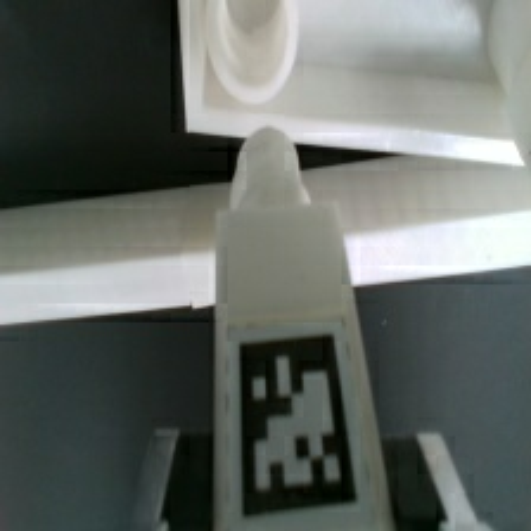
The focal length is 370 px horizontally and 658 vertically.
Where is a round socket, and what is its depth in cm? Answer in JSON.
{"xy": [245, 43], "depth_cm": 15.3}
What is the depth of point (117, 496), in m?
0.34
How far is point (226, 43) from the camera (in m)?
0.14
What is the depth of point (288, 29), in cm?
13.4
